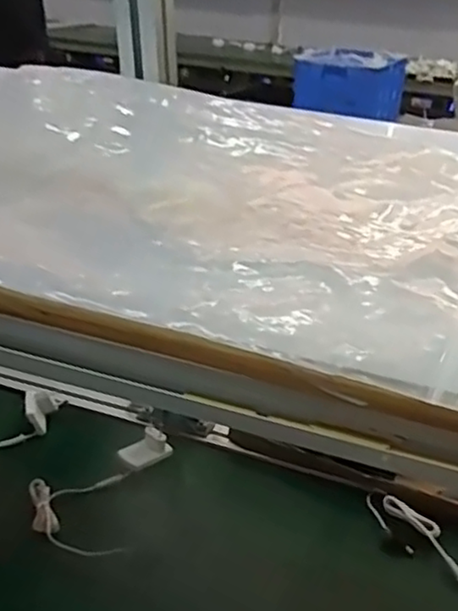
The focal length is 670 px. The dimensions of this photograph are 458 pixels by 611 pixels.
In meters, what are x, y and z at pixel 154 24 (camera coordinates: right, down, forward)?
(-0.065, -0.253, 0.701)

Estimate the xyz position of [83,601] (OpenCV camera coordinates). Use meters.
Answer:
(-0.154, 0.309, 0.673)

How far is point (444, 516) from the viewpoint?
687mm

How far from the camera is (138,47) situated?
0.70m

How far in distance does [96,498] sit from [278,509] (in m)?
0.21

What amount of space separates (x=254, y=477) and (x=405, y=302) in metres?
0.57

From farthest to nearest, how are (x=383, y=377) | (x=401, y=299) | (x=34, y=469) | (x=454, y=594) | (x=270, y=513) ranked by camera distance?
(x=34, y=469) > (x=270, y=513) > (x=454, y=594) > (x=401, y=299) > (x=383, y=377)

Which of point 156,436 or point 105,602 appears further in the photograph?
point 156,436

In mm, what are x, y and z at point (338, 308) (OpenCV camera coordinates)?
(45, 2, 273)

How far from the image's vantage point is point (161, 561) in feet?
2.40

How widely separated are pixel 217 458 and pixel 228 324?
1.929 ft

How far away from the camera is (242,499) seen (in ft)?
2.58

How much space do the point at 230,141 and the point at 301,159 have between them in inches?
2.06

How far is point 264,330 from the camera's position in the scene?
0.873 ft

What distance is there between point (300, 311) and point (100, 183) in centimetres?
21.1

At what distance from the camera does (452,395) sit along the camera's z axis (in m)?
0.23

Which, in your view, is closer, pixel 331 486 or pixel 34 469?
pixel 331 486

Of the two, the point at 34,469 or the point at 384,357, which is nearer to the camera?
the point at 384,357

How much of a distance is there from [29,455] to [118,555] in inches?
8.35

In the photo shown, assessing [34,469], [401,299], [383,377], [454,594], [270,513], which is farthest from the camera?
[34,469]

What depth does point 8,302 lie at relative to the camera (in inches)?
12.40

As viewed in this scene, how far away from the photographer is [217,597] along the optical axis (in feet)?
2.37

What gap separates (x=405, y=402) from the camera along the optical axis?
23.8cm
